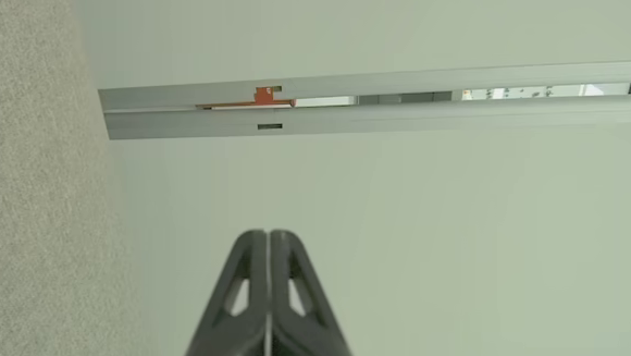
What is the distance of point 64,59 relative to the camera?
0.321 meters

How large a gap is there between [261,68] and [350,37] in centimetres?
12.0

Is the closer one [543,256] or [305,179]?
[305,179]

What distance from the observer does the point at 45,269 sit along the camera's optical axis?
27.5 centimetres

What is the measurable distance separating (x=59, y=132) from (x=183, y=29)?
1.358 feet

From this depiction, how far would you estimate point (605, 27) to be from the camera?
71.6cm

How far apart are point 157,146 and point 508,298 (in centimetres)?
62.0

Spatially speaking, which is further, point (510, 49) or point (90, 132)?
point (510, 49)

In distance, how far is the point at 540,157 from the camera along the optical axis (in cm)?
79.1

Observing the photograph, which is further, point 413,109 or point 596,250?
point 596,250

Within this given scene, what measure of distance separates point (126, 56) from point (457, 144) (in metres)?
0.469

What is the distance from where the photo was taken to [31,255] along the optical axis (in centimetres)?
25.9

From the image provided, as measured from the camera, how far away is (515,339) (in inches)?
37.47

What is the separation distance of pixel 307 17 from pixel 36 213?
493 mm

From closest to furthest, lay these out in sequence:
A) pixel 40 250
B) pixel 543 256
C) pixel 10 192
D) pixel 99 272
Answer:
pixel 10 192 → pixel 40 250 → pixel 99 272 → pixel 543 256

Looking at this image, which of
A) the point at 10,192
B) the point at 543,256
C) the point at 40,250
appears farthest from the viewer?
the point at 543,256

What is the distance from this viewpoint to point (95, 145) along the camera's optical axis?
36.3 cm

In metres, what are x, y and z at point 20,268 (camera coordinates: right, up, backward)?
(-0.149, -0.045, -0.249)

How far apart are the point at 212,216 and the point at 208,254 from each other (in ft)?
0.239

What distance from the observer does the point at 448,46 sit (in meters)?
0.716

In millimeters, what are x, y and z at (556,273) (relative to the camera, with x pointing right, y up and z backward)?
(383, -154, -888)

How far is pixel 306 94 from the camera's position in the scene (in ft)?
2.403

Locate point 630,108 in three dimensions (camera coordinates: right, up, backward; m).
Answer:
(0.414, 0.091, -0.759)
